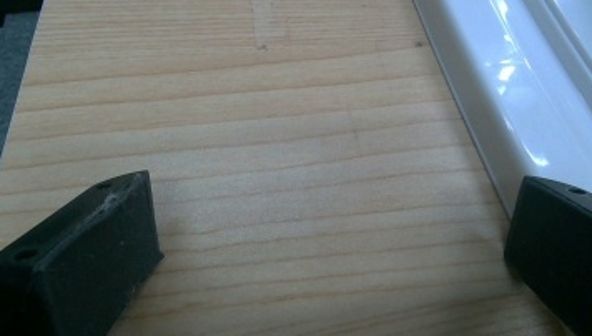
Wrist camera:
(1) How far away does point (451,165) sit from the point where this was shot? Tell me briefly.
Solution: Roughly 11.0 centimetres.
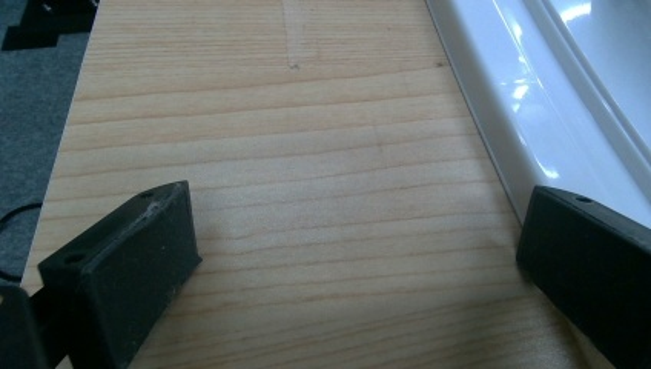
(2) How far away does point (579,303) sit from the point where this was shot? Tell me briefly.
Solution: Roughly 7.2 centimetres.
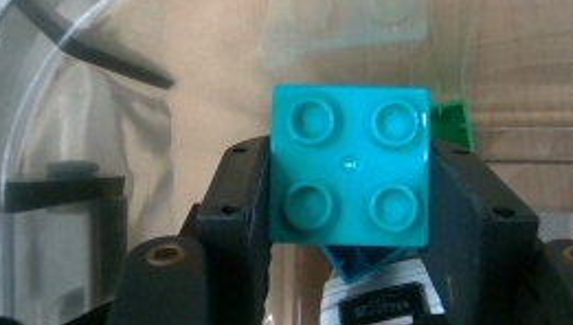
(3) How far away does point (73,185) sit from the point where this was shot? Tell me briefly.
Solution: Roughly 6.7 centimetres.
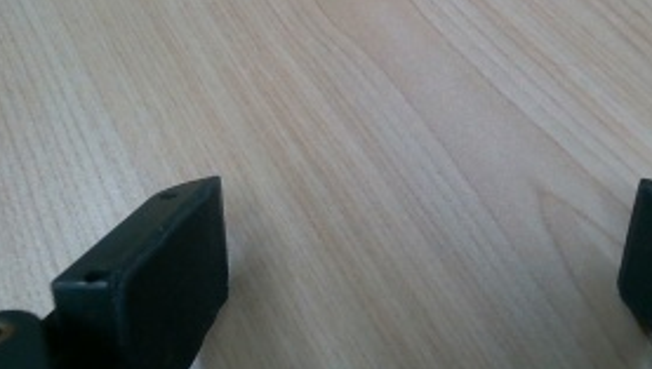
(4) How far away does point (575,24) sit from the point where this was shot? Tell me briefly.
Solution: Roughly 12.8 centimetres.
